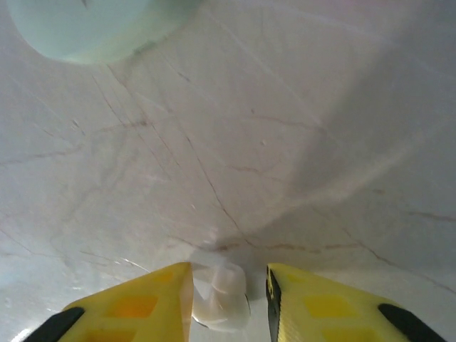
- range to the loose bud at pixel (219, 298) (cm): 10
